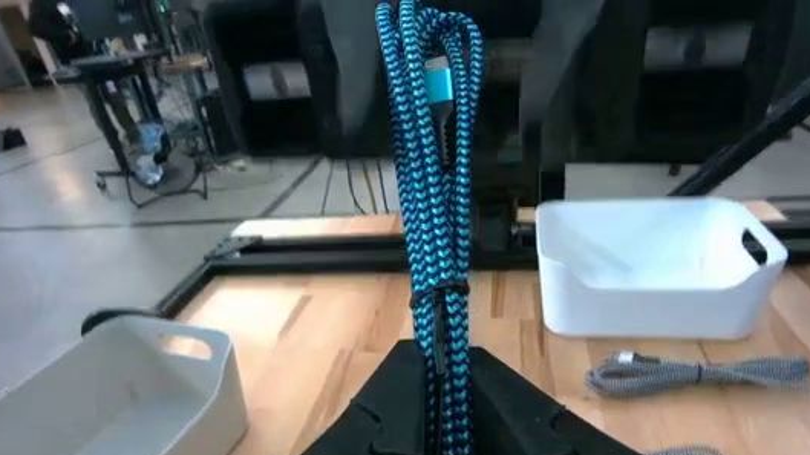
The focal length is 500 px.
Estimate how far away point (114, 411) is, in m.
0.430
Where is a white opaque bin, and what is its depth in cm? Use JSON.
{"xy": [649, 270], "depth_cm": 55.0}
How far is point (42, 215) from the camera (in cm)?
357.7
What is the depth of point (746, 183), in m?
2.967
